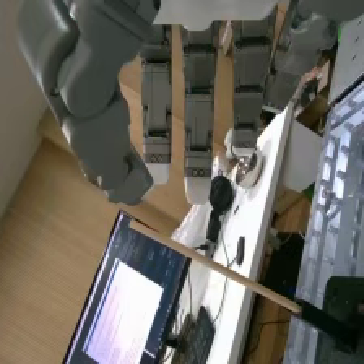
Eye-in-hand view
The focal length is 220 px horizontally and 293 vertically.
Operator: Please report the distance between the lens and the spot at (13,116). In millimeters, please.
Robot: It's about 2035 millimeters away.
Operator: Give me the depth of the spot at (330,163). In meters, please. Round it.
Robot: I'd estimate 0.27 meters.
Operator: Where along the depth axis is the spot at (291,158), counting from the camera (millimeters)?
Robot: 628 millimeters or so.
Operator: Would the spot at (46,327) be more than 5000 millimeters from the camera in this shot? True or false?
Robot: False
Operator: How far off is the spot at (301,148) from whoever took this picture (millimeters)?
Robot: That's 635 millimeters.
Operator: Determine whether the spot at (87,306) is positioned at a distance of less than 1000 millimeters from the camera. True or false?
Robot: True
